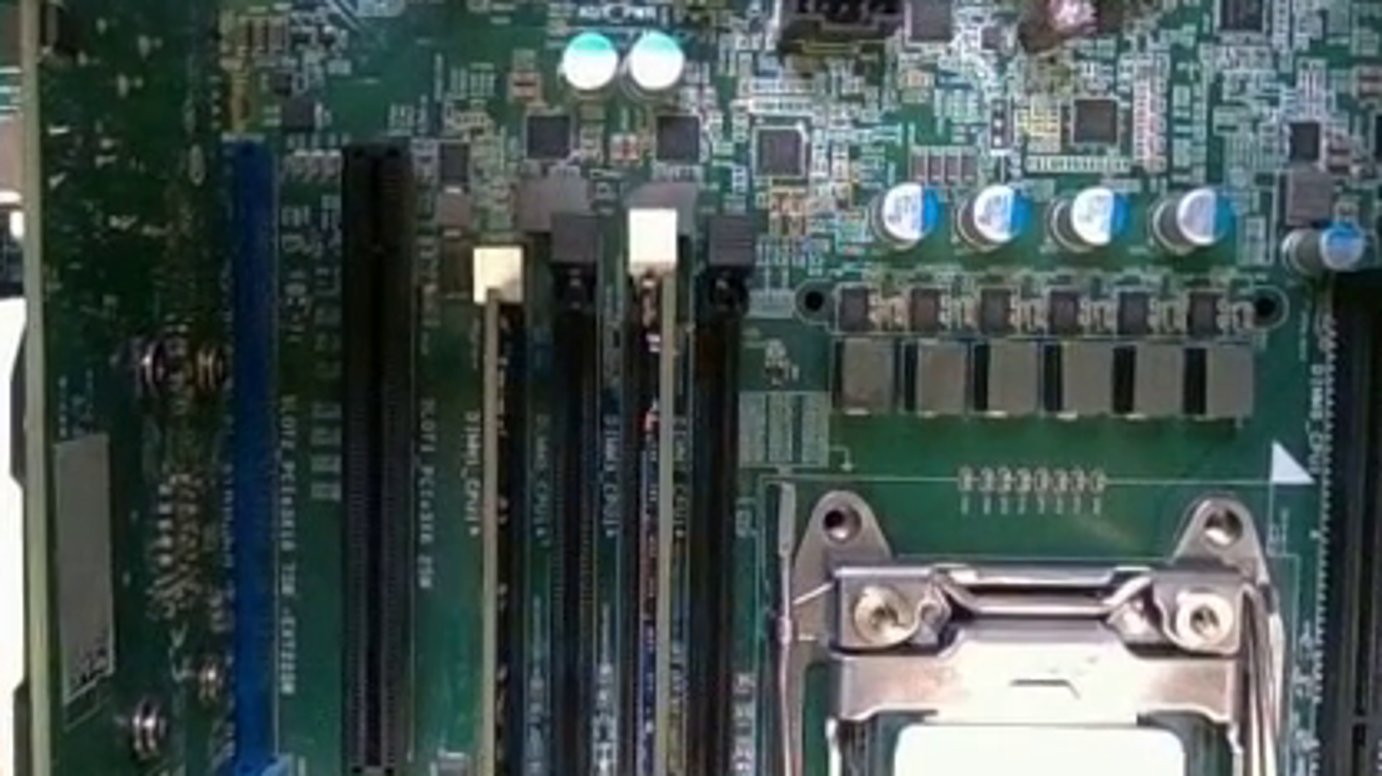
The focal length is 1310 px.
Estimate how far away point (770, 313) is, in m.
0.190
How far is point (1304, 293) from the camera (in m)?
0.190
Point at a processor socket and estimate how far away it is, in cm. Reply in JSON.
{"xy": [1029, 731], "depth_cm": 18.7}
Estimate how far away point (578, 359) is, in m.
0.184
